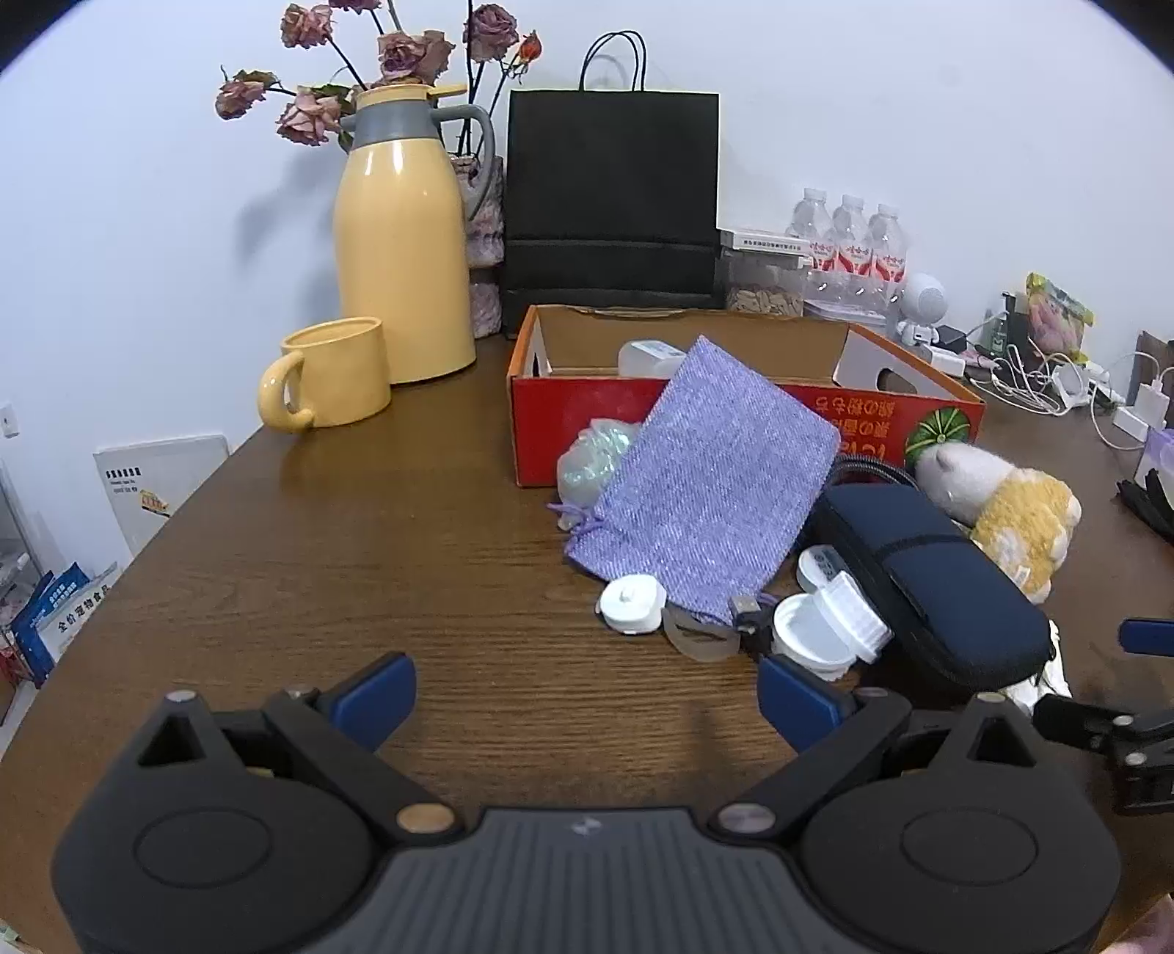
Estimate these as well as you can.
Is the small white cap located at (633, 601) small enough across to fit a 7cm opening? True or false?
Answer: true
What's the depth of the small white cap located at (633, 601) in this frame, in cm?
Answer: 23.0
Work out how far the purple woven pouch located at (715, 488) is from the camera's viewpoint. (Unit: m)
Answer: 0.266
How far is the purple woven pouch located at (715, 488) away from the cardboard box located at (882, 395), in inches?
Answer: 5.6
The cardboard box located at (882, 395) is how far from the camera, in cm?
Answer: 30.0
